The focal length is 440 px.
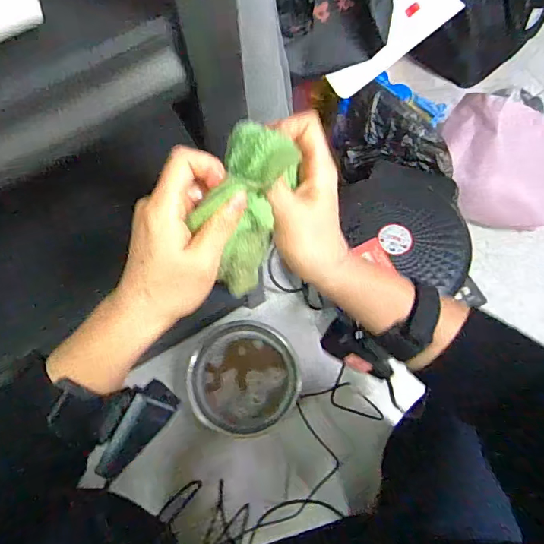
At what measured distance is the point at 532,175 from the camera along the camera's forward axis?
0.920 m

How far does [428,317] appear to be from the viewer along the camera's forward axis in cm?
34.6

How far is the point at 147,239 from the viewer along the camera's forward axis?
0.277m

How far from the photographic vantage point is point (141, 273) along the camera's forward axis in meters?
0.284

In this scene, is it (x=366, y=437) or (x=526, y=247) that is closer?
(x=366, y=437)

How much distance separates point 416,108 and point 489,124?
0.487 ft

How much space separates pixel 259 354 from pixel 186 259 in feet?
2.065

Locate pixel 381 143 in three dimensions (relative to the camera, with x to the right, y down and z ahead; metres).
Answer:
(0.225, -0.266, 0.903)

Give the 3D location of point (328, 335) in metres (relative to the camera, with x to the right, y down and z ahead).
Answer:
(0.051, 0.058, 0.397)

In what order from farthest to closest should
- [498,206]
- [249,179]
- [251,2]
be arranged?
[498,206], [251,2], [249,179]

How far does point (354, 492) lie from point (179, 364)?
0.436m

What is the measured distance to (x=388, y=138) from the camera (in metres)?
0.897

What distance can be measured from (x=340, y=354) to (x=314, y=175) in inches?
6.51

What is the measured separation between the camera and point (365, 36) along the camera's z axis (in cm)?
73.5

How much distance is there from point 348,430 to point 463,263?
39.7 centimetres

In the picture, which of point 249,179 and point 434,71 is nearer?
point 249,179

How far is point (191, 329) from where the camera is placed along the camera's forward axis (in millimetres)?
943

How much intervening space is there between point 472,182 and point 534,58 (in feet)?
1.538

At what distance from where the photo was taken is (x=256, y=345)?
2.898 feet

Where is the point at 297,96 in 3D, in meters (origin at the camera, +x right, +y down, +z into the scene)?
(0.056, -0.386, 0.961)

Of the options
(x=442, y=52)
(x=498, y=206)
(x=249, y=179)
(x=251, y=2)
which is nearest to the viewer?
(x=249, y=179)

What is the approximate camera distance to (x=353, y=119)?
93.0 centimetres

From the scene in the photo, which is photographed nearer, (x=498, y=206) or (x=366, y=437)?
(x=366, y=437)
